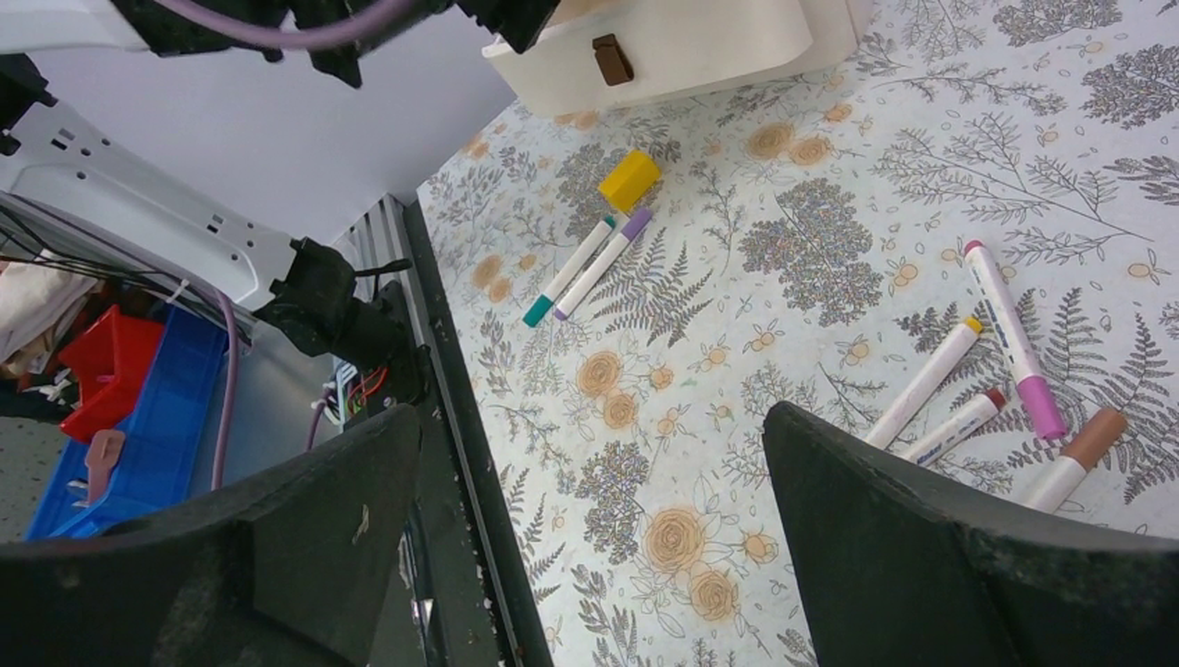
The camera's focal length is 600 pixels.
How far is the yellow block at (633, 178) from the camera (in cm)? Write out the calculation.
Real size ≈ 5.3 cm
Opposite edges: (610, 202), (652, 160)
Apparent size = √((652 − 610)² + (202 − 160)²) = 59 px
Distance from the camera = focal length × real size / apparent size = 600 × 5.3 / 59 = 53.9 cm
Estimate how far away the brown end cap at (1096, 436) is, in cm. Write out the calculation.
Real size ≈ 3.0 cm
Opposite edges: (1076, 460), (1118, 412)
Apparent size = √((1118 − 1076)² + (460 − 412)²) = 64 px
Distance from the camera = focal length × real size / apparent size = 600 × 3.0 / 64 = 28.1 cm
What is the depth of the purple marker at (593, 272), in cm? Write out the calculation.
Real size ≈ 12.4 cm
Opposite edges: (556, 317), (648, 209)
Apparent size = √((648 − 556)² + (317 − 209)²) = 142 px
Distance from the camera = focal length × real size / apparent size = 600 × 12.4 / 142 = 52.4 cm
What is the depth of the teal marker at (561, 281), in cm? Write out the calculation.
Real size ≈ 12.3 cm
Opposite edges: (527, 324), (612, 218)
Apparent size = √((612 − 527)² + (324 − 218)²) = 136 px
Distance from the camera = focal length × real size / apparent size = 600 × 12.3 / 136 = 54.3 cm
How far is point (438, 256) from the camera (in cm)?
69.7
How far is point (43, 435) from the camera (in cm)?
205.9
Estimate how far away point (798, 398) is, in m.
0.376
